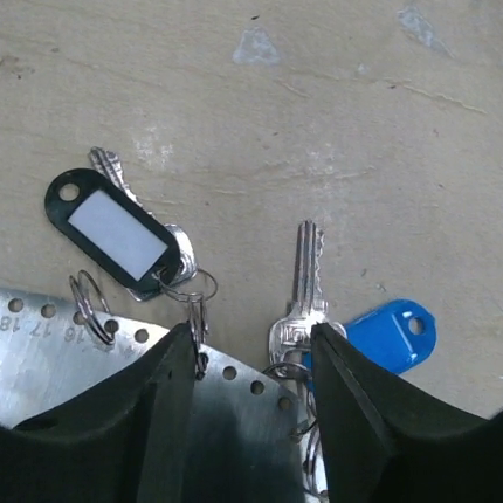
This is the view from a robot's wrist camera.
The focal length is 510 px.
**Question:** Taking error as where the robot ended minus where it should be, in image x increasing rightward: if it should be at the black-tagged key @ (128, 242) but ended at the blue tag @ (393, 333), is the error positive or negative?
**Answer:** positive

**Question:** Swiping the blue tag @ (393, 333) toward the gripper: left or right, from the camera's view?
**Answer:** left

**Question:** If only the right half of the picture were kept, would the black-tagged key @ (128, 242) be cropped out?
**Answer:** yes

